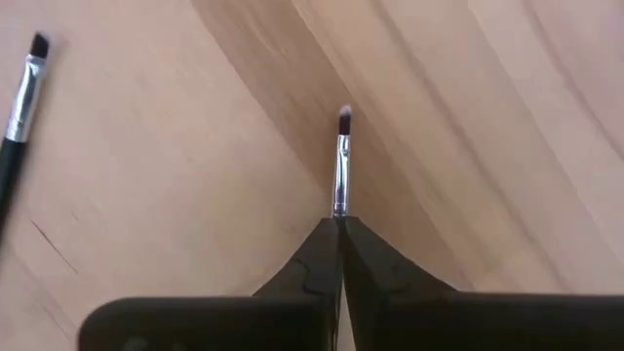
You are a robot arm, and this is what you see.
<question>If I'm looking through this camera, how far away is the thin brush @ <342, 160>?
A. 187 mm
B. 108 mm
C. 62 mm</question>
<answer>B.</answer>
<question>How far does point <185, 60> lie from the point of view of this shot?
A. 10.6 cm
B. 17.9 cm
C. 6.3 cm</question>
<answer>A.</answer>
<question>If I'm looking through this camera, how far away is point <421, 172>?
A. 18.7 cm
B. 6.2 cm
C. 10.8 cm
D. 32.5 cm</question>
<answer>C.</answer>
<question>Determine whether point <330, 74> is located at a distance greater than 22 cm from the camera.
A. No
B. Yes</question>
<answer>A.</answer>
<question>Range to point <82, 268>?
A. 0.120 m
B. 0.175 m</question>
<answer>A.</answer>
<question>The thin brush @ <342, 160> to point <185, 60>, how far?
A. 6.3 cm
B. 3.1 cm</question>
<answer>A.</answer>
